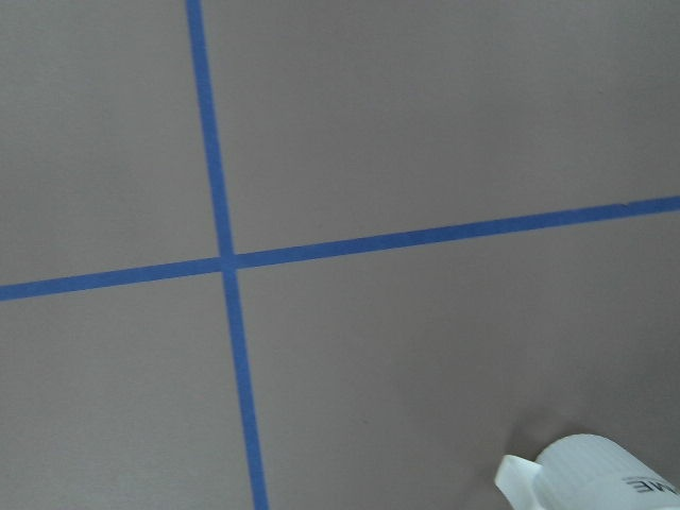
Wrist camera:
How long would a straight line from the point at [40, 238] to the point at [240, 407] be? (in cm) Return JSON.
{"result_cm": 17.4}
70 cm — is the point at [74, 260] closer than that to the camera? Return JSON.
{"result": true}
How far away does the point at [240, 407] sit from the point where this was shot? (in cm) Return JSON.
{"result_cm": 33.4}
